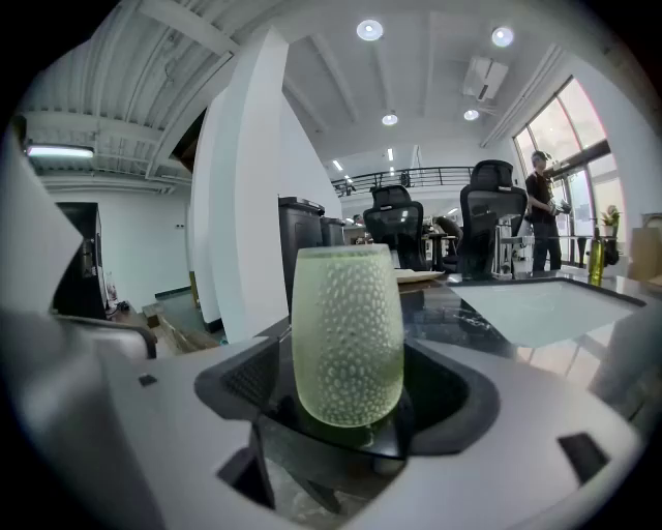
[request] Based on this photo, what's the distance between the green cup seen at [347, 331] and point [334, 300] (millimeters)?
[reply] around 16 mm
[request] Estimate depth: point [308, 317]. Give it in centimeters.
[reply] around 7.4 cm
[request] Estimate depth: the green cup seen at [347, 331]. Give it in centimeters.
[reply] around 7.0 cm
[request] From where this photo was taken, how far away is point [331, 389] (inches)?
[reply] around 2.7 in
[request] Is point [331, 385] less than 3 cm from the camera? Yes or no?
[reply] no
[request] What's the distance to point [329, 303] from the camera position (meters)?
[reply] around 0.072 m
